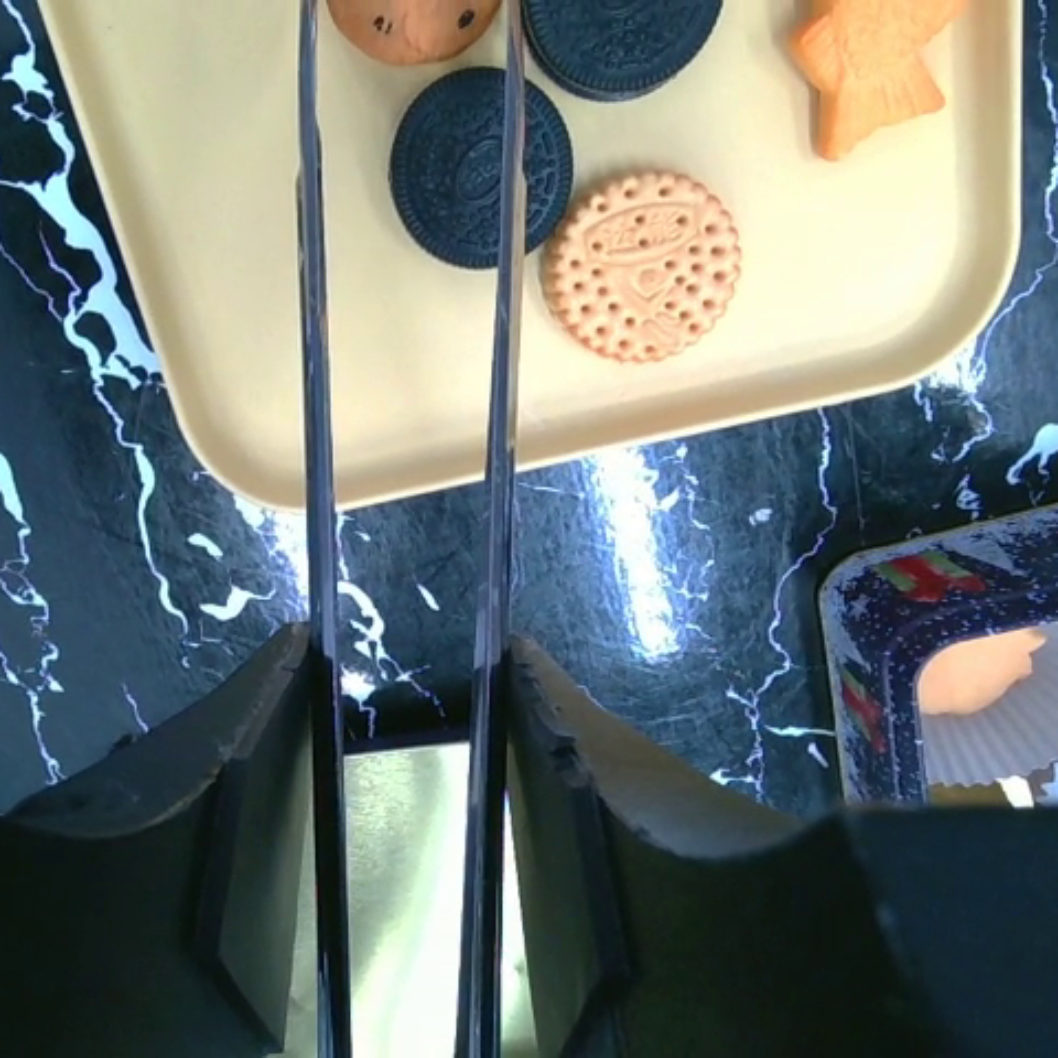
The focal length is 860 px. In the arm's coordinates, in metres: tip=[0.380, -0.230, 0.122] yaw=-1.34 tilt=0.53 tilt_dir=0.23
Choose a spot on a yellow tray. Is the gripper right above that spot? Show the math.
Yellow tray: pixel (223, 285)
Going straight down, the gripper lands at: (418, 496)
Gap right in the picture ≈ -0.053 m
Gap up in the picture ≈ 0.056 m
Picture right, in the arm's axes = (cos(yaw), sin(yaw)) = (cos(-1.34), sin(-1.34)) = (0.229, -0.973)
Picture up, in the arm's axes = (-sin(yaw), cos(yaw)) = (0.973, 0.229)
Move = gap right × picture right + gap up × picture up = -0.053 × (0.229, -0.973) + 0.056 × (0.973, 0.229) = (0.042, 0.064) m
Goal = tip + move = (0.380, -0.230) + (0.042, 0.064) = (0.422, -0.166) m
Distance to move = √(0.042² + 0.064²) = 0.077 m
Lined up (within 0.02 m)? 0.077 ≥ 0.02, so no
